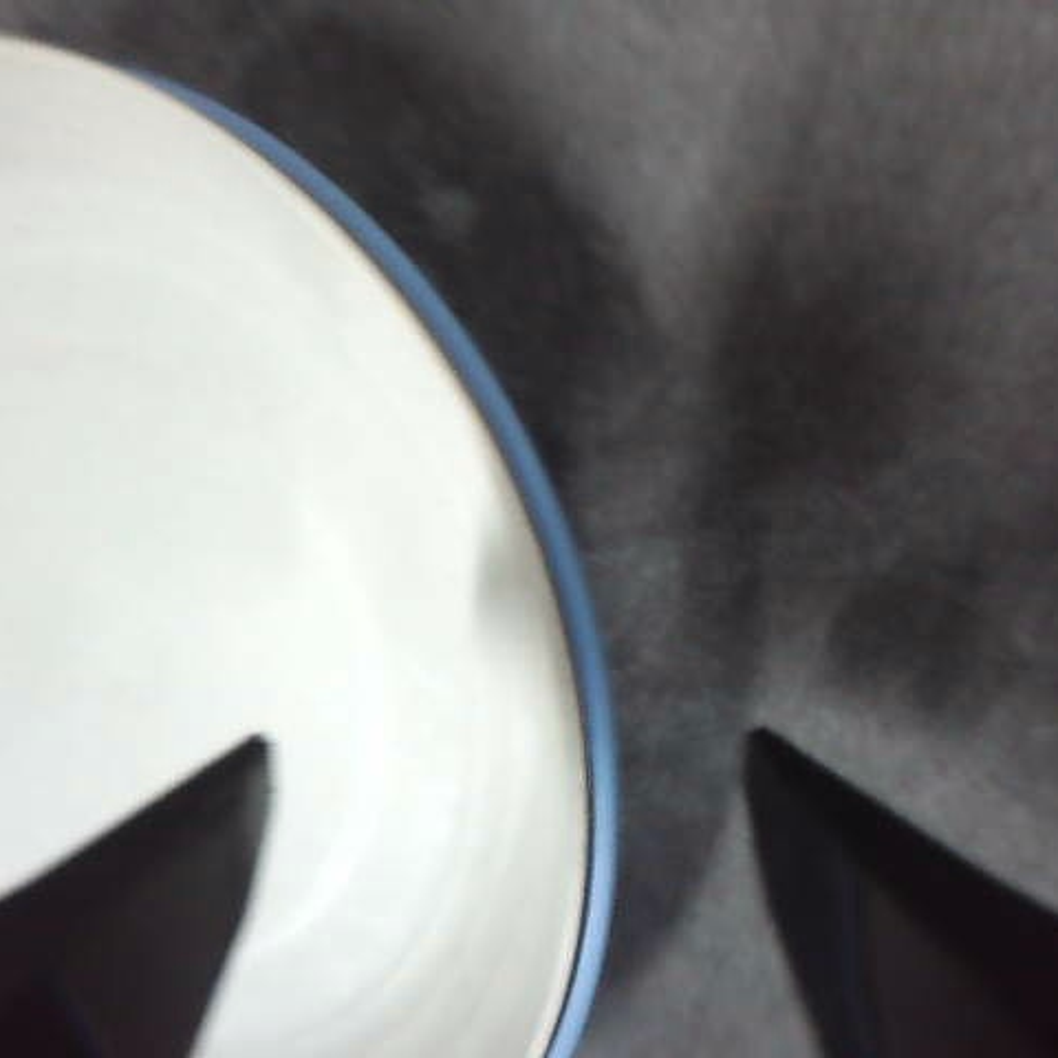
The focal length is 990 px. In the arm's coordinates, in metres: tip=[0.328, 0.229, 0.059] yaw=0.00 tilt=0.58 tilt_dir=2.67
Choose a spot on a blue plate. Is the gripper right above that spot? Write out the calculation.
Blue plate: pixel (560, 578)
Where the gripper would land: (559, 736)
Error right in the picture ≈ 0.000 m
Error up in the picture ≈ 0.022 m
Picture right, in the arm's axes = (cos(yaw), sin(yaw)) = (cos(0.00), sin(0.00)) = (1.000, 0.000)
Picture up, in the arm's axes = (-sin(yaw), cos(yaw)) = (0.000, 1.000)
Move = error right × picture right + error up × picture up = 0.000 × (1.000, 0.000) + 0.022 × (0.000, 1.000) = (0.000, 0.022) m
Target = tip + move = (0.328, 0.229) + (0.000, 0.022) = (0.328, 0.251) m
Distance to move = √(0.000² + 0.022²) = 0.022 m
Lined up (within 0.02 m)? 0.022 ≥ 0.02, so no
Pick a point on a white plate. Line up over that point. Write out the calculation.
White plate: pixel (117, 505)
Where the gripper would land: (559, 736)
Error right in the picture ≈ -0.085 m
Error up in the picture ≈ 0.026 m
Picture right, in the arm's axes = (cos(yaw), sin(yaw)) = (cos(0.00), sin(0.00)) = (1.000, 0.000)
Picture up, in the arm's axes = (-sin(yaw), cos(yaw)) = (0.000, 1.000)
Move = error right × picture right + error up × picture up = -0.085 × (1.000, 0.000) + 0.026 × (0.000, 1.000) = (-0.085, 0.026) m
Target = tip + move = (0.328, 0.229) + (-0.085, 0.026) = (0.243, 0.255) m
Distance to move = √((-0.085)² + 0.026²) = 0.089 m
Already lined up (within 0.02 m)? 0.089 ≥ 0.02, so no
